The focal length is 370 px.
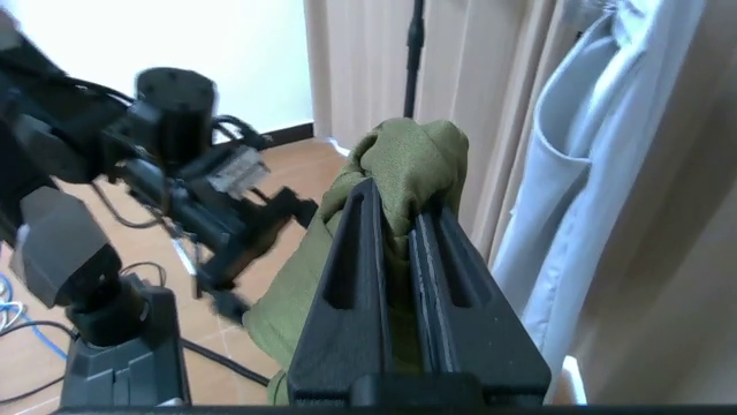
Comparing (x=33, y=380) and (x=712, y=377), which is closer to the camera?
(x=712, y=377)

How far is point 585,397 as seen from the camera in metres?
0.956

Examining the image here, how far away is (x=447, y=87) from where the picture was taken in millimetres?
989

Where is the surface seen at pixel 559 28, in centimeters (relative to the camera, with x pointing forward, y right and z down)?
(65.8, 34.4, -32.5)

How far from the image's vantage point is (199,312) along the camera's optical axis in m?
1.172

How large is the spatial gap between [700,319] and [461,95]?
2.121 feet

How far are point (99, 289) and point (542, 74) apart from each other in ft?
2.668

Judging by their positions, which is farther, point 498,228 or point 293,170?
point 293,170

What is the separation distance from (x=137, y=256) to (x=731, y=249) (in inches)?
65.10

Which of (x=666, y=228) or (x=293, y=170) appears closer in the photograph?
(x=666, y=228)

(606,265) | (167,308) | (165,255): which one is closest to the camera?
(167,308)

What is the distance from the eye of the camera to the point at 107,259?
0.467 m

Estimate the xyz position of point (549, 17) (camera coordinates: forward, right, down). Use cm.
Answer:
(67.5, 33.6, -35.2)

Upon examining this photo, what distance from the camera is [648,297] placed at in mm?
741

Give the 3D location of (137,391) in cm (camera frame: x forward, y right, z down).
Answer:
(47.8, -29.8, 23.6)

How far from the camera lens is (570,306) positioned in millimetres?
387

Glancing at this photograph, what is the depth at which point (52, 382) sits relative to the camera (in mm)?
1023

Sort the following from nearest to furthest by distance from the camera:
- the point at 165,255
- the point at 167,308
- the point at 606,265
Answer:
the point at 167,308
the point at 606,265
the point at 165,255

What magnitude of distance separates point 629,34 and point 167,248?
4.925 feet

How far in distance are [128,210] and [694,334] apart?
189.2 centimetres

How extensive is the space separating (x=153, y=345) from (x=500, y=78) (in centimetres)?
81.3

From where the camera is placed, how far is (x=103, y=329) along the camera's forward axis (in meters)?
0.499

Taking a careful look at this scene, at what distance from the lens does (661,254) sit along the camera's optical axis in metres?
0.691
